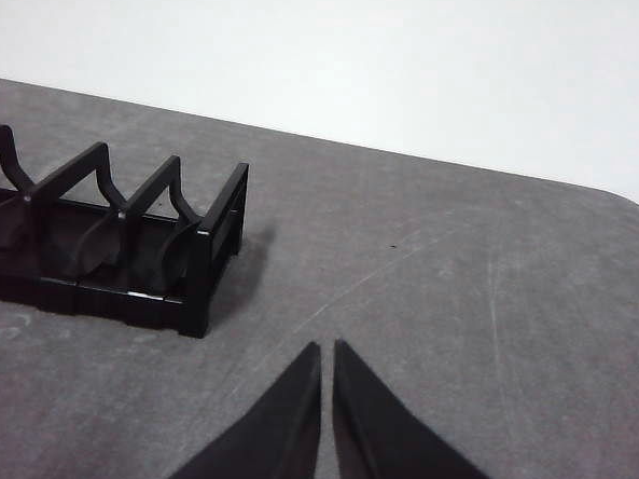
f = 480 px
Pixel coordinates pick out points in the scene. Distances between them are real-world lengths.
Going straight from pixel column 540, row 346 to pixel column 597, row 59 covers 0.456 m.
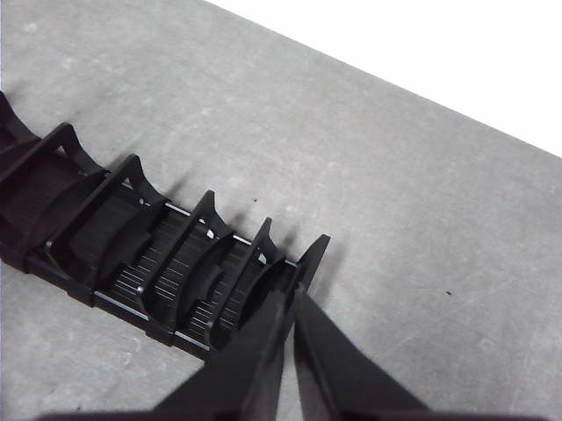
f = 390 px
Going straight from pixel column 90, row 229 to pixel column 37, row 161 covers 0.069 m.
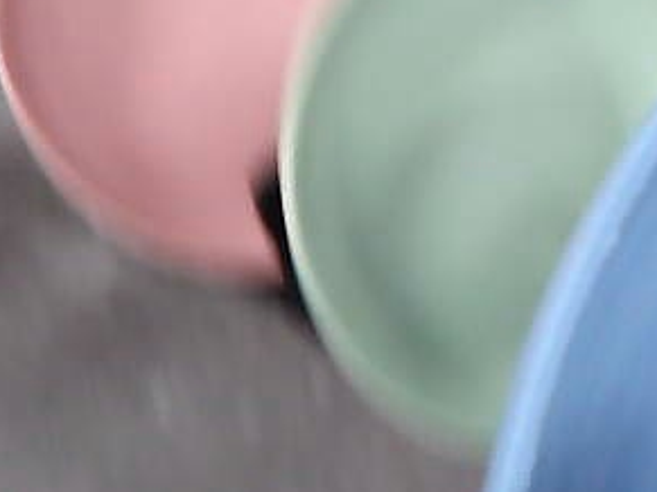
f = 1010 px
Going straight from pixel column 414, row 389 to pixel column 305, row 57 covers 0.111 m.
